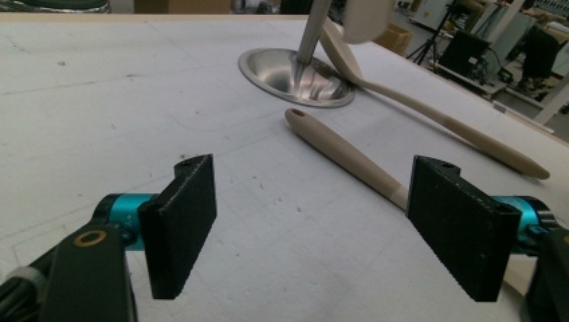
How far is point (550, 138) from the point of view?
46.8cm

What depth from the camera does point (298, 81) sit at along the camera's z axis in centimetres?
34.3

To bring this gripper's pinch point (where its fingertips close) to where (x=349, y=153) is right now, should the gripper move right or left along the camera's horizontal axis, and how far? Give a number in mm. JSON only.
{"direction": "right", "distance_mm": 44}

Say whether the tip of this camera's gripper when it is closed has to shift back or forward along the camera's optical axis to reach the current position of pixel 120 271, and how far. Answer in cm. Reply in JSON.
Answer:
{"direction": "back", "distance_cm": 6.0}

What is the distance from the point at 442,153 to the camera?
0.324 metres

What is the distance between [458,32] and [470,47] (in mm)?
157

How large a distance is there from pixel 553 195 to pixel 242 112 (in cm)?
35.4

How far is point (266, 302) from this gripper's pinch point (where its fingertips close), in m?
0.075

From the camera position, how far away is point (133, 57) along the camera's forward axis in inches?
11.73

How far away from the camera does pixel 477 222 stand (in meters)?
0.070

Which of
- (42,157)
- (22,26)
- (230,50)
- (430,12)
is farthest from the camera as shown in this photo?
(430,12)

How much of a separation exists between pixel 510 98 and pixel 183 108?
3.465 m

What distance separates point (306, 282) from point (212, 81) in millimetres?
226

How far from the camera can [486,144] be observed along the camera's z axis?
340mm

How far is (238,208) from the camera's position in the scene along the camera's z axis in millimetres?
188

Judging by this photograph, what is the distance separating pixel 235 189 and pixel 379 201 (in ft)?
0.372

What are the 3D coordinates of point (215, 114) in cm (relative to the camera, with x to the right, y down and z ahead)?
(-6.2, -4.1, 26.0)

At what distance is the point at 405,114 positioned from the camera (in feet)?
1.237

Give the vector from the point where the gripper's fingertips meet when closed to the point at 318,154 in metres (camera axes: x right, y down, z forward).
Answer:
(0.020, -0.013, 0.144)

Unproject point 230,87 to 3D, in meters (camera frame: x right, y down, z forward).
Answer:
(-0.057, -0.076, 0.304)

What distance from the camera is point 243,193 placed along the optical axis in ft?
0.650

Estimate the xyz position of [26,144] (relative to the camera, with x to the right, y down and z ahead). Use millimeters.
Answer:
(-161, -11, 180)

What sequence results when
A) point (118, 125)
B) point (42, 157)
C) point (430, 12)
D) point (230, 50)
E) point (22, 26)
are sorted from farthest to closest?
point (430, 12) → point (230, 50) → point (22, 26) → point (118, 125) → point (42, 157)

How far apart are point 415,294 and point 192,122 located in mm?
204

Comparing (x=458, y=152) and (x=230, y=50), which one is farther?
(x=230, y=50)

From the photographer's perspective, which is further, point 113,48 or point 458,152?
point 458,152
